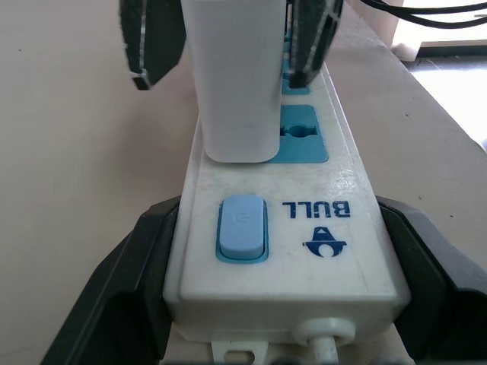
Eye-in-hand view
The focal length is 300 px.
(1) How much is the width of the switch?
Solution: 11 mm
